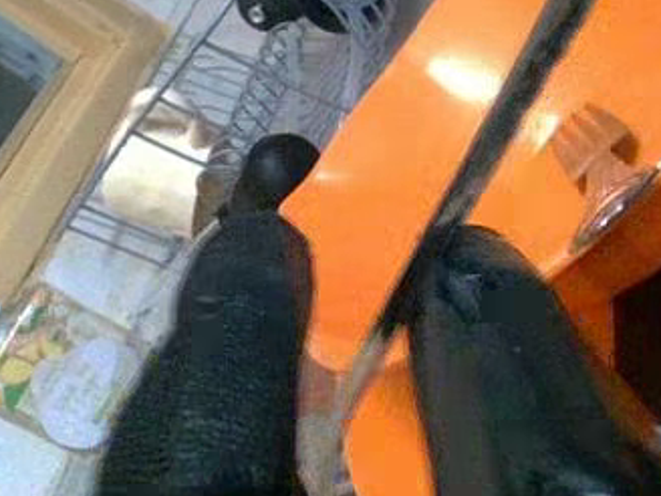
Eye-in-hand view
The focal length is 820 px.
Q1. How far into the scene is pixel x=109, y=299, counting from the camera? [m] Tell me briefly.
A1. Close to 0.621 m.

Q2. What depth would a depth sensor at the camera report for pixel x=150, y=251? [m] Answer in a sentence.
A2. I'd estimate 0.639 m.

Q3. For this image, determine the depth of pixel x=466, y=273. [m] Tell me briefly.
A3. 0.085 m.

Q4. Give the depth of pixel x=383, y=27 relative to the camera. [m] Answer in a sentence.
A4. That's 0.523 m.

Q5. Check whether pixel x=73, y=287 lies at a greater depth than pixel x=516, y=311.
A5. yep

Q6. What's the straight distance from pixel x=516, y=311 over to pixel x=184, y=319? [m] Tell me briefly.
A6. Around 0.031 m, point to point.

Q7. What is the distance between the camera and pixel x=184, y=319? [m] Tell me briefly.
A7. Approximately 0.074 m.

